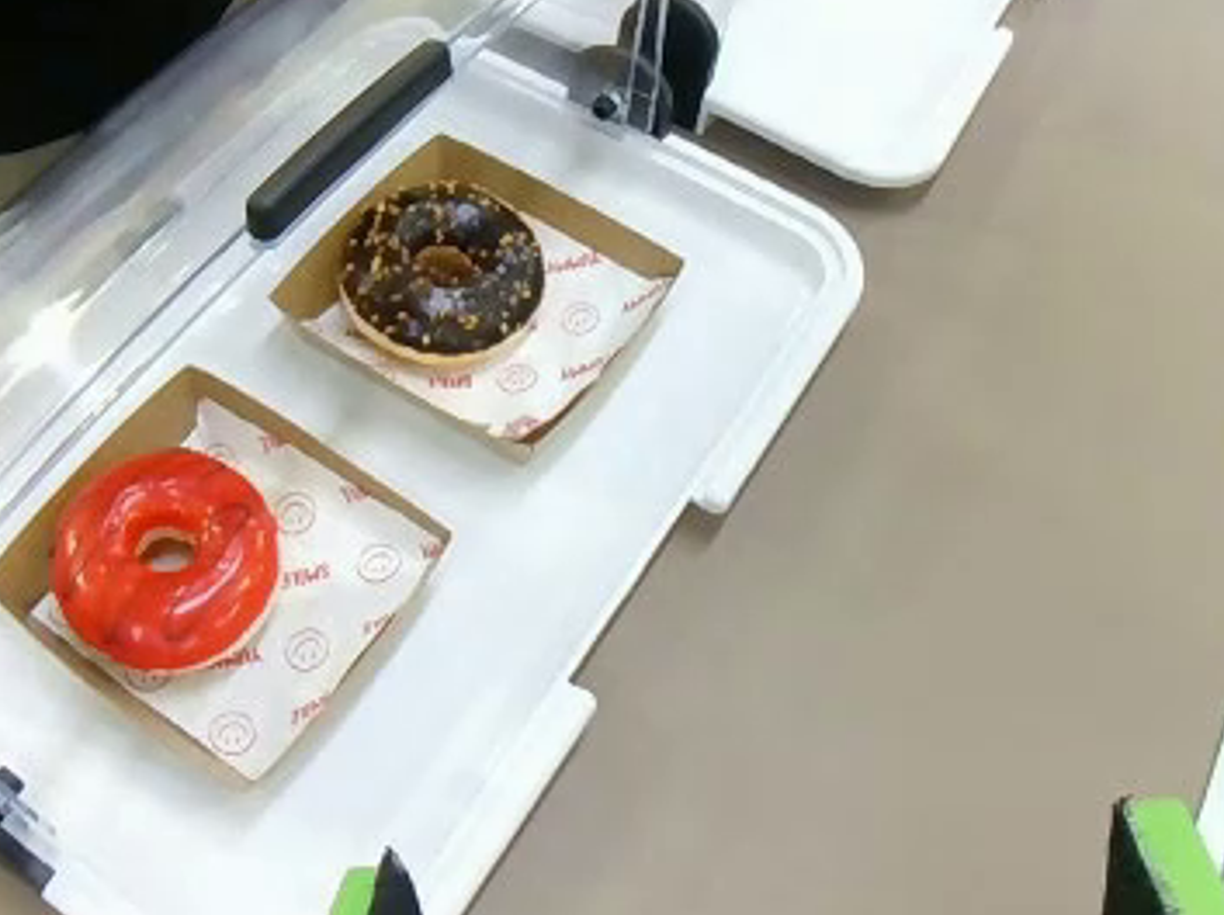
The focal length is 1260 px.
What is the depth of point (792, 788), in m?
0.487
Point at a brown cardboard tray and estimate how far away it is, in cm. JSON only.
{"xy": [449, 161], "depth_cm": 59.1}
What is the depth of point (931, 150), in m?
0.641
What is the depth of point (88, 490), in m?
0.466
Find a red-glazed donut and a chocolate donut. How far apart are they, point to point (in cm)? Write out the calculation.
Red-glazed donut: pixel (147, 615), depth: about 44.0 cm
Chocolate donut: pixel (438, 282), depth: about 54.4 cm
Difference across the image: about 16.7 cm
Depth difference = 54.4 - 44.0 = 10.4 cm
Straight-line distance = sqrt(difference across the image^2 + depth difference^2) = sqrt(16.7^2 + 10.4^2) = 19.7 cm
